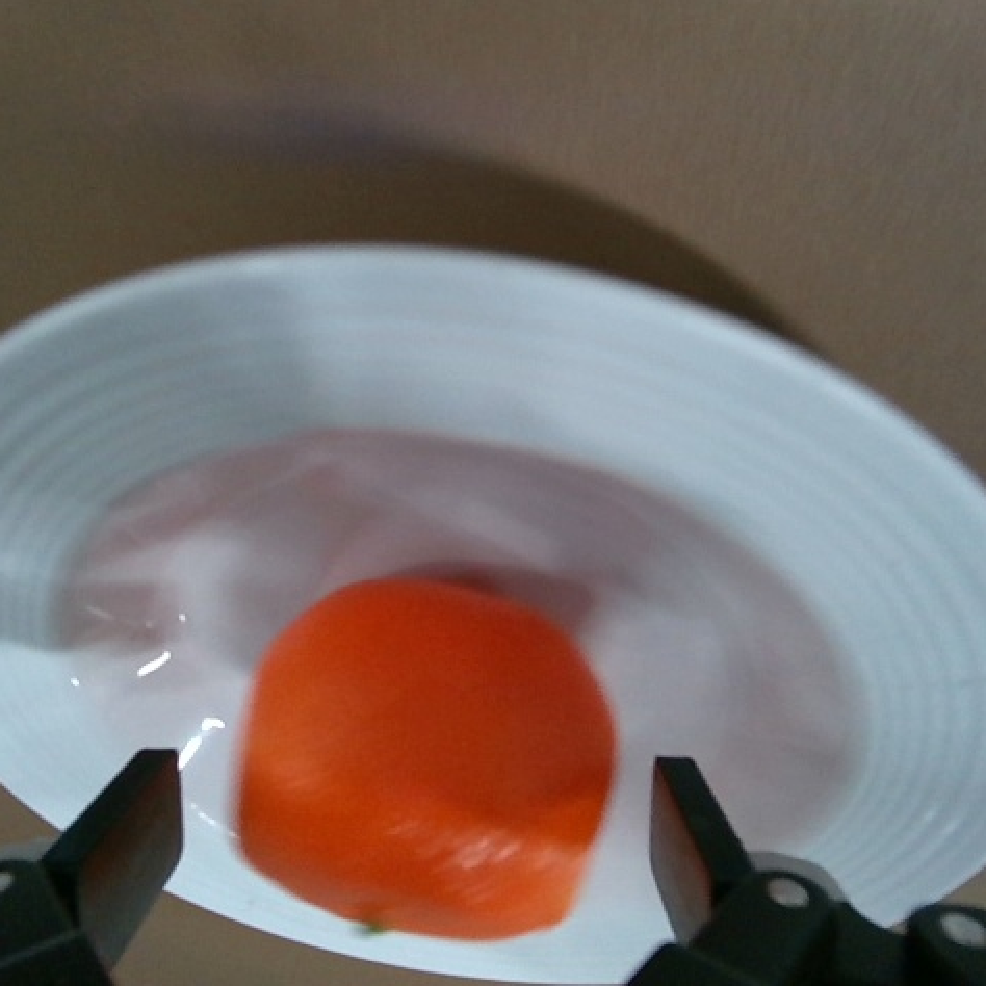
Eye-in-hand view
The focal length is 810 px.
Input: Hey, can you tell me if the orange at (427, 762) is wider than 10cm?
[a] No [b] Yes
Output: [a]
Input: The plate at (816, 616) is where the orange at (427, 762) has to end up. Which way does it move, left or right?
[a] left [b] right
Output: [b]
